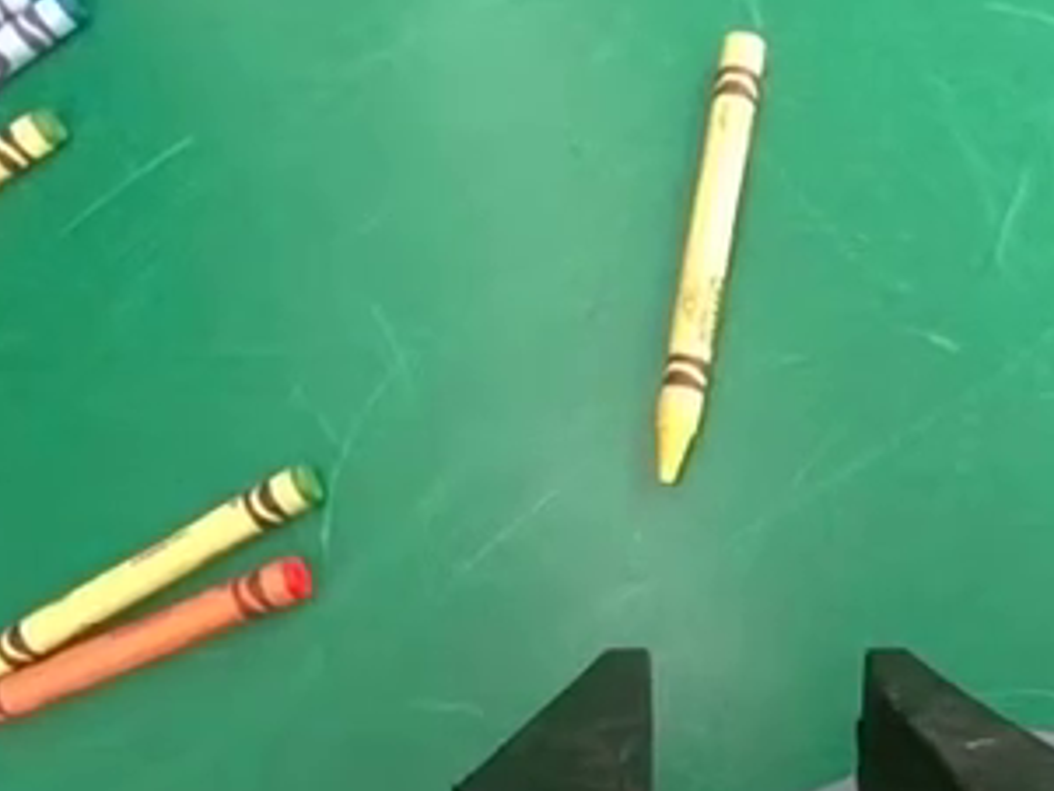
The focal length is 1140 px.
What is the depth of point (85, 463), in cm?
24.3
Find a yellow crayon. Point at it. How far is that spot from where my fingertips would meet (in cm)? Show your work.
Where the fingertips would meet: at (776, 715), depth ~ 10.9 cm
Yellow crayon: at (733, 92), depth ~ 22.7 cm
Ahead = object depth - fingertip depth = 22.7 - 10.9 = 11.8 cm
Right of the fingertips ~ 0.3 cm
Down from the fingertips ~ -10.4 cm
Total distance = sqrt(ahead**2 + right**2 + down**2) = sqrt(11.8**2 + 0.3**2 + (-10.4)**2) = 15.7 cm
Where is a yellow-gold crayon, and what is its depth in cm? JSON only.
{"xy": [281, 495], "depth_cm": 22.9}
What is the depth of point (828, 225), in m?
0.227
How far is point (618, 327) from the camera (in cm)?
23.0
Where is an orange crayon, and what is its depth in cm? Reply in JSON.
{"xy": [197, 617], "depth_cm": 22.7}
